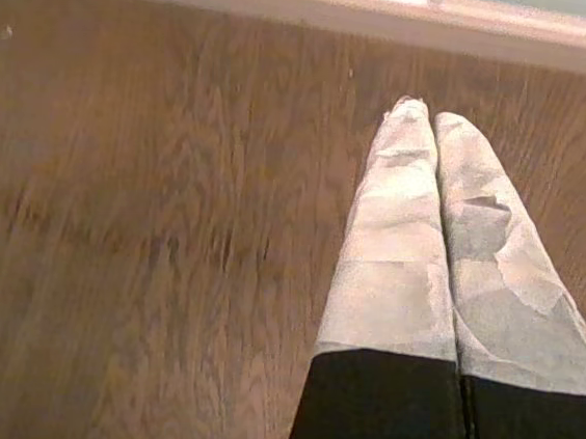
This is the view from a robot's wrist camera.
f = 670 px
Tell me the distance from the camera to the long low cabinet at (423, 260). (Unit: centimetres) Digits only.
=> not in the image
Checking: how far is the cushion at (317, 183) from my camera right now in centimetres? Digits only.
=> no cushion in this image
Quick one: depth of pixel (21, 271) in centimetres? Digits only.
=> 72.1
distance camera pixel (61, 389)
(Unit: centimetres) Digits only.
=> 69.1
